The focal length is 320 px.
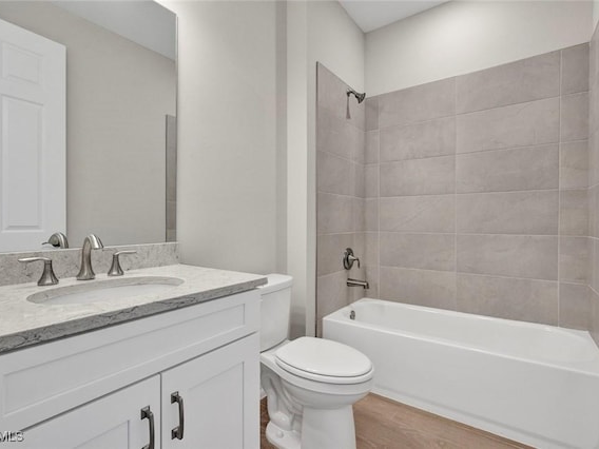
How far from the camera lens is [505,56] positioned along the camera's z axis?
2.24 meters

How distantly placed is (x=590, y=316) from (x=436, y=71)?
1916mm

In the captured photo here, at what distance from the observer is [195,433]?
3.11 ft

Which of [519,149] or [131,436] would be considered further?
[519,149]

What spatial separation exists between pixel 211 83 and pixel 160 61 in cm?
29

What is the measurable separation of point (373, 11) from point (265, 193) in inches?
67.5

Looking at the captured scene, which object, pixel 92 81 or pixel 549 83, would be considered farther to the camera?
pixel 549 83

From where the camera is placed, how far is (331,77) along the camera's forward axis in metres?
2.30

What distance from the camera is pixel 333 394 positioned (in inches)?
53.1

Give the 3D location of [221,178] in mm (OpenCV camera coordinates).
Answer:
(-430, -253, 1757)

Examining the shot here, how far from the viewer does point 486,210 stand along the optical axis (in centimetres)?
230

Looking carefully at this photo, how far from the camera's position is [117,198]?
4.36 feet

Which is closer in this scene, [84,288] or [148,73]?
[84,288]

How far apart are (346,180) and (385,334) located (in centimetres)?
115

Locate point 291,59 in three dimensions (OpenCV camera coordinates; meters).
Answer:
(-0.06, -1.09, 2.12)

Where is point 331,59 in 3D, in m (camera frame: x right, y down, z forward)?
(0.23, -1.19, 2.33)

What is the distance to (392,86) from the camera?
2.69 m

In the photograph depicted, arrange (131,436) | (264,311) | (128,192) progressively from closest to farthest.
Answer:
(131,436) < (128,192) < (264,311)

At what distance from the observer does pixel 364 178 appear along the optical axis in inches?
110

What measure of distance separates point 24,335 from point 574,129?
9.01 feet

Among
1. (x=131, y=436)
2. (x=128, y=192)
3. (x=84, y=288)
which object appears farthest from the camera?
(x=128, y=192)

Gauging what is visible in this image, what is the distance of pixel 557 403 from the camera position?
1.56 m

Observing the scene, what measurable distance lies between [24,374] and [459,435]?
6.31ft
